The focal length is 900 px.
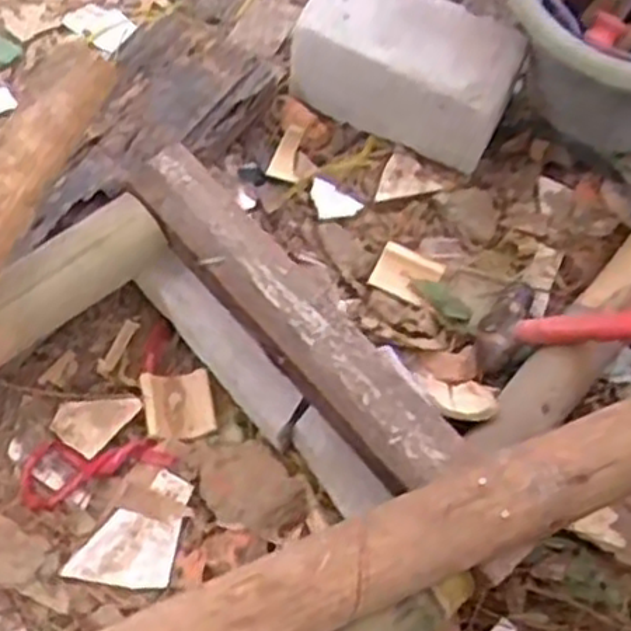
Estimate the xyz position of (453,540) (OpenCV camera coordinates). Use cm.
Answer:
(8.9, 14.6, 58.6)

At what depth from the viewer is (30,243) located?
76.2 centimetres

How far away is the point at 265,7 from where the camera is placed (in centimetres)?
98.0

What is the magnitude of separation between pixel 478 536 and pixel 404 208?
374 mm

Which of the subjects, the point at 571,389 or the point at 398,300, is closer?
the point at 571,389

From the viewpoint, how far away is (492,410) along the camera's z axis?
0.729 m

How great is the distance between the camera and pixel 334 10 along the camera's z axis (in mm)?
836

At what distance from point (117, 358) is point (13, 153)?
0.660 ft

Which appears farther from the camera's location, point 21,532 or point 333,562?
point 21,532

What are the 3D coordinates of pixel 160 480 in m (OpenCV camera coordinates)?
(-0.127, 0.135, 0.733)

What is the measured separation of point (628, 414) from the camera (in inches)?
24.77

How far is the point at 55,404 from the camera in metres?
0.758

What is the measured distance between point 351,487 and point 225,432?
0.398 ft

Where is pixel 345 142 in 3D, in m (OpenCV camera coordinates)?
(0.030, -0.174, 0.916)

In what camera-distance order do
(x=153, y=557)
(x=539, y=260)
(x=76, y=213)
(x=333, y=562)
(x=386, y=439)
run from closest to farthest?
(x=333, y=562), (x=386, y=439), (x=153, y=557), (x=76, y=213), (x=539, y=260)

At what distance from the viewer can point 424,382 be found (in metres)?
0.770

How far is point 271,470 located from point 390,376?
0.145 metres

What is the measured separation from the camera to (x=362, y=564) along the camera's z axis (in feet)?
1.876

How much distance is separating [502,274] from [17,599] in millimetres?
507

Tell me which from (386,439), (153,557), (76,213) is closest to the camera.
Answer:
(386,439)

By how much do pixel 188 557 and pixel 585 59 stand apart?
0.515m

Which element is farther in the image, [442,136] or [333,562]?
[442,136]

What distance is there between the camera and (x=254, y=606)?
0.557 m
